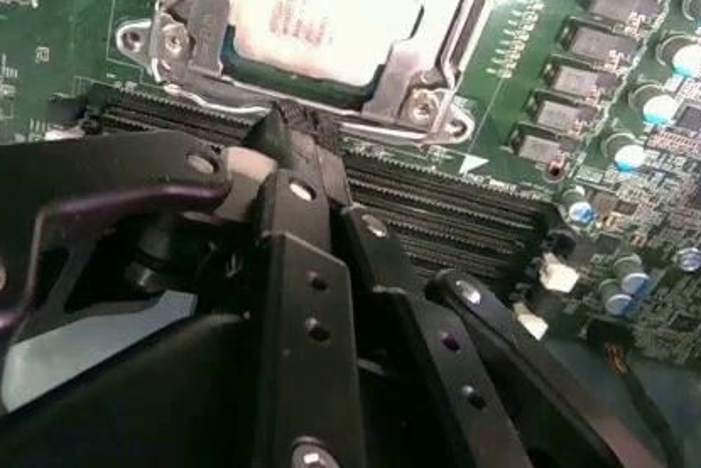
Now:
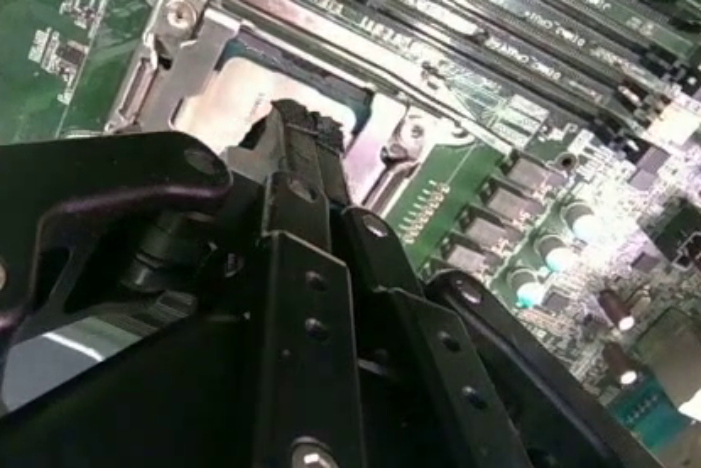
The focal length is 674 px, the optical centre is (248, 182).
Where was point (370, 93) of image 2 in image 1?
out of view
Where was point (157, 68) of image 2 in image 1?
out of view
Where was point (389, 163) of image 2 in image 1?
out of view
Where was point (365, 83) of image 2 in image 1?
out of view
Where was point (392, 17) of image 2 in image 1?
out of view
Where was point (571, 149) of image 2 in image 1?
out of view
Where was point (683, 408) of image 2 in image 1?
out of view
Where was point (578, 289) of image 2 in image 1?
out of view
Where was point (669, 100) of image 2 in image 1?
out of view
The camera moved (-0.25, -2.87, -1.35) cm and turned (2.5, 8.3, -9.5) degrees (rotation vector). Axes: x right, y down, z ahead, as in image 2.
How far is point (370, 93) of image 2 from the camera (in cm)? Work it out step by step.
Same point in image 1: out of view, so can't triangulate
Depth ≈ 17.7 cm
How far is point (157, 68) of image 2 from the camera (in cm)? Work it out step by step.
Same point in image 1: out of view, so can't triangulate
Depth ≈ 17.8 cm
